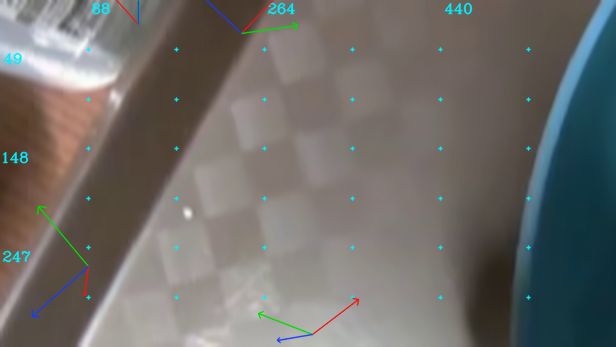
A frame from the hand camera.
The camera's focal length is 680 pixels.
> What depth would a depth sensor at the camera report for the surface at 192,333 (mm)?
~162mm.
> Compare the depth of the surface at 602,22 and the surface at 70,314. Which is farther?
The surface at 70,314.
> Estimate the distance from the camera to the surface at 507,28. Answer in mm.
~151mm.
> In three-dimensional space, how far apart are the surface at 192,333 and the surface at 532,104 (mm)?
~94mm.
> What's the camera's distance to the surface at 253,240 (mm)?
~161mm.
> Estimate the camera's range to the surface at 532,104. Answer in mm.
~147mm.
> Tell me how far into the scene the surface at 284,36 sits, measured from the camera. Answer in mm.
~164mm.
